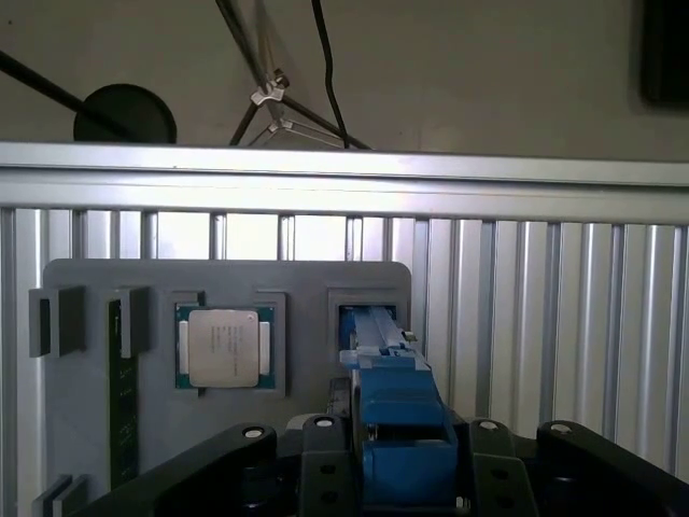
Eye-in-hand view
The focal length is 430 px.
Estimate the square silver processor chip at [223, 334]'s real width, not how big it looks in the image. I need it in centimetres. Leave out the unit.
3.7

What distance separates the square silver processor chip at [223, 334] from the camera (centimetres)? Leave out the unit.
22.2

